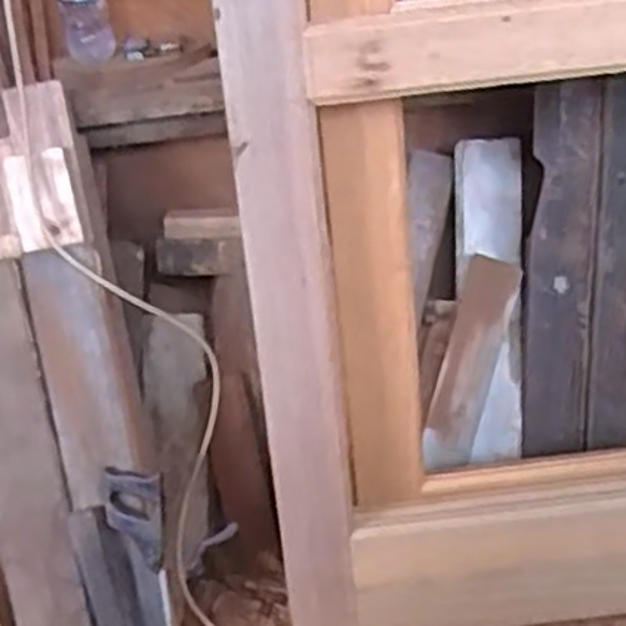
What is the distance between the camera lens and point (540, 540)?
1325 mm

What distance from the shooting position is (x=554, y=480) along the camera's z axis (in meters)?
1.363

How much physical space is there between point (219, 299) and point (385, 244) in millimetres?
399

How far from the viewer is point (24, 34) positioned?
147.5 centimetres

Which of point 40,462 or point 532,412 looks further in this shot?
point 532,412

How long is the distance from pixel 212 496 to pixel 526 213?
2.315 feet

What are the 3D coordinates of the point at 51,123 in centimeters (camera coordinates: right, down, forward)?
(-38.9, -28.1, 138.4)

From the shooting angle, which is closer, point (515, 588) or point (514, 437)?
point (515, 588)

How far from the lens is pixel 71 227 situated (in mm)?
1360

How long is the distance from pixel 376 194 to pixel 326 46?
0.812 ft

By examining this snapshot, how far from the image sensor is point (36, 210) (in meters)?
1.343

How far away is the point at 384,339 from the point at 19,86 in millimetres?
652

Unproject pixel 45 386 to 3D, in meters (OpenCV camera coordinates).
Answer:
(-0.388, 0.107, 1.352)

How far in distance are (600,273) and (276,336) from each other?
571mm

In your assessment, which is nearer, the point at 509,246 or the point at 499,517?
the point at 499,517

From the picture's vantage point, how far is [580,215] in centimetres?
147.2

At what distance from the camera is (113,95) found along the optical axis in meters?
1.449

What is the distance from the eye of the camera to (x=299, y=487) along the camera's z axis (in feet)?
4.344

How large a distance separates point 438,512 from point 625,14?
0.707 meters

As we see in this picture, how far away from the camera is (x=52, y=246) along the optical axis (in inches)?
52.83

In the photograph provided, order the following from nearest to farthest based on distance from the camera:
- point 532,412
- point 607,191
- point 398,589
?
point 398,589, point 607,191, point 532,412

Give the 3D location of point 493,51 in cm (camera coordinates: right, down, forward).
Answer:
(20.2, -29.4, 104.5)

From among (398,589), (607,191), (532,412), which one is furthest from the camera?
(532,412)
